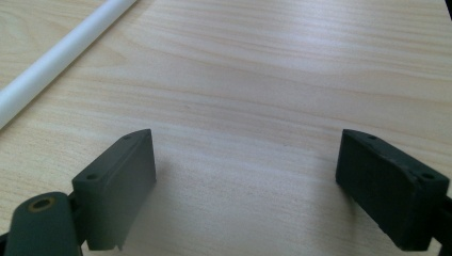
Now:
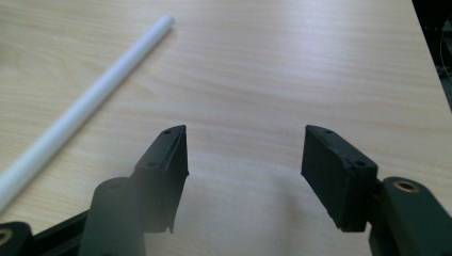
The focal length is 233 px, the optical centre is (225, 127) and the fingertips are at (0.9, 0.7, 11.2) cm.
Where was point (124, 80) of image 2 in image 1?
[93, 43]
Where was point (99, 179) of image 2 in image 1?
[57, 156]
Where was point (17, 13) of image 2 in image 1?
out of view
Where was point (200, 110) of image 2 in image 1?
[180, 78]
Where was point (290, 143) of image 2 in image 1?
[282, 116]
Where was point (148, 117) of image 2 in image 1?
[119, 85]
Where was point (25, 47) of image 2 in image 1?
out of view
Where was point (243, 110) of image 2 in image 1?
[230, 79]
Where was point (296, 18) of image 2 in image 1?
out of view
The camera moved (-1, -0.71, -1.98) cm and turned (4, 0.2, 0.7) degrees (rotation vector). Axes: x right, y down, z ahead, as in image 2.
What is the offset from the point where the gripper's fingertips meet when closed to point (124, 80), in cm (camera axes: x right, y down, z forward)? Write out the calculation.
Same point in image 1: (93, 43)
Lens distortion: small
With the camera's turn undone = (93, 43) rotated by (-4, -0.2, -0.7) degrees = (94, 62)
Parallax in x = 94 - 124 = -30 px
Pixels from centre = 94 - 225 = -131 px
Depth = (focal length · move right - pixels from centre · move ahead) / parallax = (233 · (-1) - (-131) · (-1.98)) / (-30) = (-233 - 259.38) / (-30) = -492.38 / (-30) = 16.4 cm
Right of the camera = (x - centre x) · depth / focal length = (124 - 225) · 16.4 / 233 = -7.1 cm
Down from the camera = (y - centre y) · depth / focal length = (80 - 127) · 16.4 / 233 = -3.3 cm
Offset = (right, down, depth) - fingertips = (-7.1, -3.3, 16.4) - (0.9, 0.7, 11.2) = (-8.0, -4.0, 5.2) cm
Would closing now pinch that exact spot? no
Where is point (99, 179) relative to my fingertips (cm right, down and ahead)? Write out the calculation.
Same point in image 1: (57, 156)
Lens distortion: small
With the camera's turn undone = (57, 156) rotated by (-4, -0.2, -0.7) degrees = (54, 175)
Parallax in x = 54 - 99 = -45 px
Pixels from centre = 54 - 225 = -171 px
Depth = (focal length · move right - pixels from centre · move ahead) / parallax = (233 · (-1) - (-171) · (-1.98)) / (-45) = (-233 - 338.58) / (-45) = -571.58 / (-45) = 12.7 cm
Right of the camera = (x - centre x) · depth / focal length = (99 - 225) · 12.7 / 233 = -6.9 cm
Down from the camera = (y - centre y) · depth / focal length = (179 - 127) · 12.7 / 233 = 2.8 cm
Offset = (right, down, depth) - fingertips = (-6.9, 2.8, 12.7) - (0.9, 0.7, 11.2) = (-7.8, 2.1, 1.5) cm
Would closing now pinch that exact spot? no
